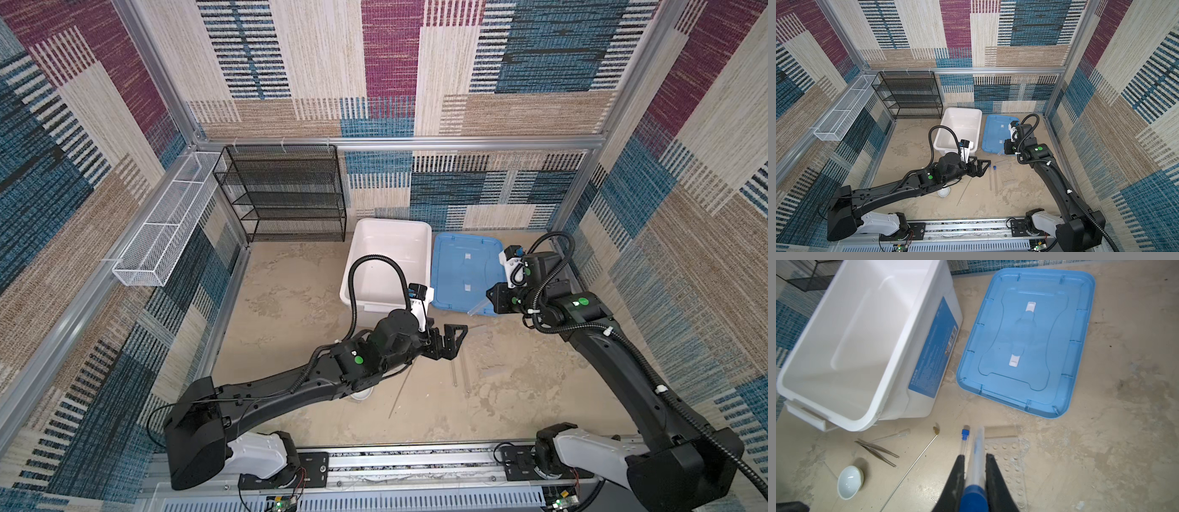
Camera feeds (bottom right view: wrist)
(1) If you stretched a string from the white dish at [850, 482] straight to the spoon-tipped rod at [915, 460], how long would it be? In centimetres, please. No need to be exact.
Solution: 18
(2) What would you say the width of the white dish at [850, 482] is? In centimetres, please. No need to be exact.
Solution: 6
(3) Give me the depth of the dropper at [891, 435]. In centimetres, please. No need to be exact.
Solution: 36
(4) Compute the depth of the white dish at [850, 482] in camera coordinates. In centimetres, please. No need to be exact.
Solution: 34
